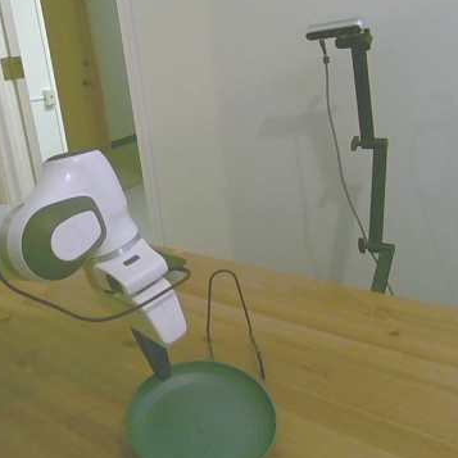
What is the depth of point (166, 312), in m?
0.60
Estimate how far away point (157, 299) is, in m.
0.60
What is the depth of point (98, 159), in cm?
62.2
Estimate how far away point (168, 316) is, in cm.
60.3
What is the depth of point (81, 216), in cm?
56.8
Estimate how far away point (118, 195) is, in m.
0.63
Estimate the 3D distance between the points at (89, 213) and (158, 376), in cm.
28.7
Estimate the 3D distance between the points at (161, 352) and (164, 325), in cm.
11.7
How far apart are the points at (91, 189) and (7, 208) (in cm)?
10.6
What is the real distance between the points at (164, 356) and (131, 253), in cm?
17.4
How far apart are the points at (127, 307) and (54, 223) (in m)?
0.18
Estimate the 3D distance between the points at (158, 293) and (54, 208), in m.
0.16
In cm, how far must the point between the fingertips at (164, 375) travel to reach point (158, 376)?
1.3
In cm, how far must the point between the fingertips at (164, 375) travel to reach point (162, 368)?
2.2
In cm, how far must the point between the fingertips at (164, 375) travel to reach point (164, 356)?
3.8
